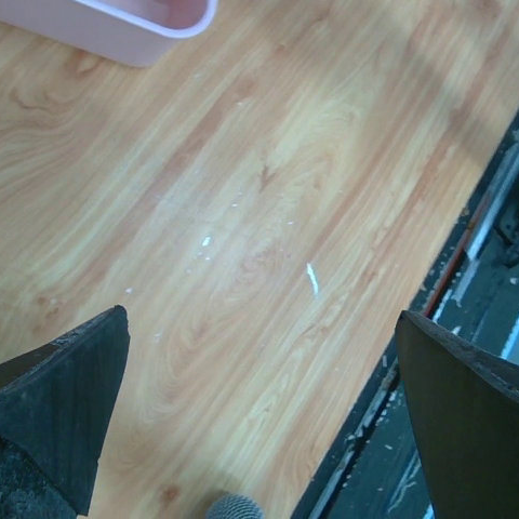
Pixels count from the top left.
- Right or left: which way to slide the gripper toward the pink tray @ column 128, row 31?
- left
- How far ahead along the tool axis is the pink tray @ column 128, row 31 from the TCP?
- 8.0 in
